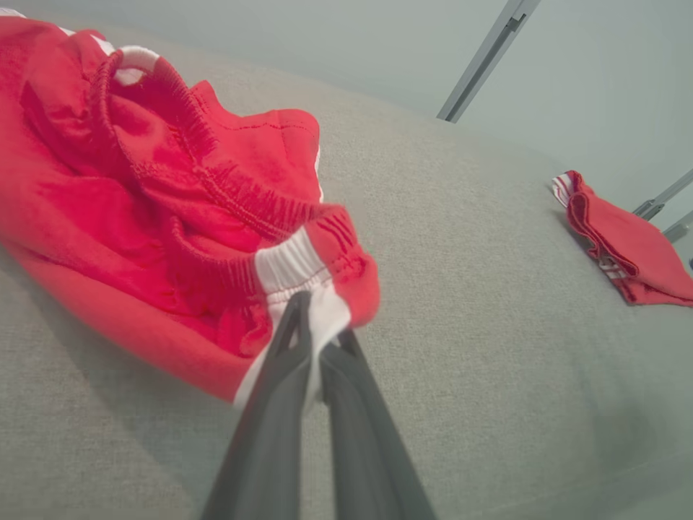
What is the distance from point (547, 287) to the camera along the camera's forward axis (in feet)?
1.08

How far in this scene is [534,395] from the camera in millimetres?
254

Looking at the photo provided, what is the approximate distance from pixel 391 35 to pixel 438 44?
0.10 meters

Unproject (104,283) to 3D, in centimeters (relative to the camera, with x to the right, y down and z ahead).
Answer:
(-10.1, 1.0, 14.1)

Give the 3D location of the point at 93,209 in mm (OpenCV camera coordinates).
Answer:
(-114, -23, 152)

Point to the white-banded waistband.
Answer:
(299, 277)

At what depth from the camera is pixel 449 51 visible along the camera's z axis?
2.538ft

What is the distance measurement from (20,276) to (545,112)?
1.10 metres

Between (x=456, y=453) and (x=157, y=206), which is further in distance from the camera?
(x=456, y=453)

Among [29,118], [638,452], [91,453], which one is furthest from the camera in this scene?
[638,452]

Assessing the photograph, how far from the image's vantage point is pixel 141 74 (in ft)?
0.62

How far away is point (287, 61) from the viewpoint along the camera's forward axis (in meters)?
0.71

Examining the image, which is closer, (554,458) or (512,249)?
(554,458)

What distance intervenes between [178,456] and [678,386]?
438mm

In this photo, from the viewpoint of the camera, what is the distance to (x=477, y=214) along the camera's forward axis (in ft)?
1.16

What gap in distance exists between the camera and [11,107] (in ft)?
0.58

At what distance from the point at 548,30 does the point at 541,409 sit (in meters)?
0.84

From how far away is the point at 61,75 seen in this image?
17.6 centimetres
